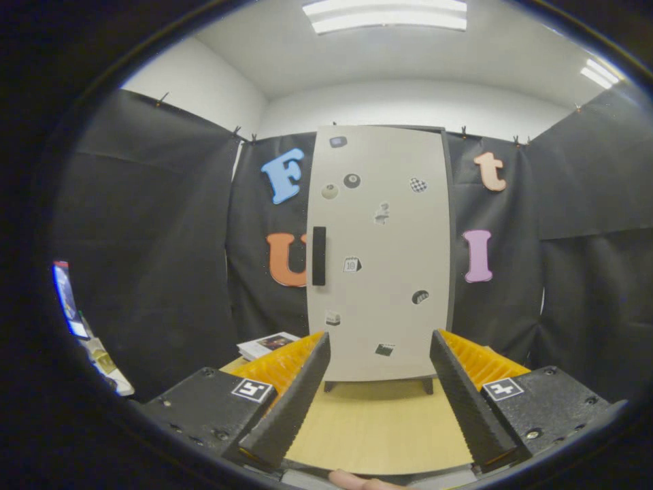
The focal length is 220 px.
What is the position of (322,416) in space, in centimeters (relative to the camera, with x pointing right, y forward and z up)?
(-5.0, 45.6, -55.3)

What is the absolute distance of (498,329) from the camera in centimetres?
85.7

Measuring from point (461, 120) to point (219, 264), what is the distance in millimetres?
1868

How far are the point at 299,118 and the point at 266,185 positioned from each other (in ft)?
2.742

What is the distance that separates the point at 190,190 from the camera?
0.975 meters

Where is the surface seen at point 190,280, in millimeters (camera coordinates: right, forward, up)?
(-712, 975, -187)

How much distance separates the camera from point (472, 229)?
0.962 meters

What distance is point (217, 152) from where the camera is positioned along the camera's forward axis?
1103 mm

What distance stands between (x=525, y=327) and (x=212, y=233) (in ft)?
6.059

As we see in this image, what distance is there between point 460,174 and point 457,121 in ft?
1.885

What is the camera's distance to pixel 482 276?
36.21 inches

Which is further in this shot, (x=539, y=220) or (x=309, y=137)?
(x=309, y=137)

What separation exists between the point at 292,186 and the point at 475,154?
107.1 centimetres

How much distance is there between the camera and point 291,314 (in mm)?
1142

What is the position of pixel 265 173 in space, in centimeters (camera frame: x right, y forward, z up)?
(-38.5, 125.9, 48.5)

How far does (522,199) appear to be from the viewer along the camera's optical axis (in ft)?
2.835

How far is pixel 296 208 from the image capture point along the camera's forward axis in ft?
3.890

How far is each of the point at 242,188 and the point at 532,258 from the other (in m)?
1.729

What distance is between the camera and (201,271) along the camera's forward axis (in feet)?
3.441

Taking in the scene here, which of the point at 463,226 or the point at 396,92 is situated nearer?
the point at 463,226
